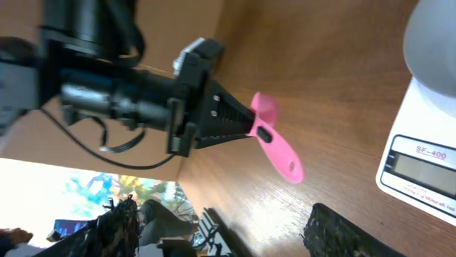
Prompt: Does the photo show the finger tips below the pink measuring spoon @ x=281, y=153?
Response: Yes.

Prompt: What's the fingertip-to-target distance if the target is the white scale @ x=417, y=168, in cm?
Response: 22.0 cm from the fingertips.

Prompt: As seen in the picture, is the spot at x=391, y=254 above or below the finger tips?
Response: The spot at x=391, y=254 appears below the finger tips in the picture.

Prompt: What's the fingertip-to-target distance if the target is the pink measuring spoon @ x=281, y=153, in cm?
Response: 9.5 cm from the fingertips.

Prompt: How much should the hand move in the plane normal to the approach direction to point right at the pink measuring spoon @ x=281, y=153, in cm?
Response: You'd move 4.2 cm right and 2.1 cm down.

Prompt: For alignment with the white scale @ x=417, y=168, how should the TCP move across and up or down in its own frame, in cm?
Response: Move the gripper 18.1 cm right and 5.5 cm down.

